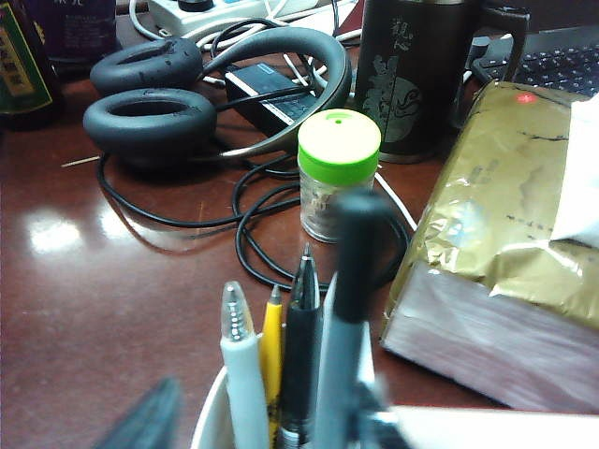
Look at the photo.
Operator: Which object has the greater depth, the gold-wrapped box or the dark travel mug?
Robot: The dark travel mug.
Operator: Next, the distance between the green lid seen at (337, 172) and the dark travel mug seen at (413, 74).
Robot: 11.7cm.
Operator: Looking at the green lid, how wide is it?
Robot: 4.7cm.
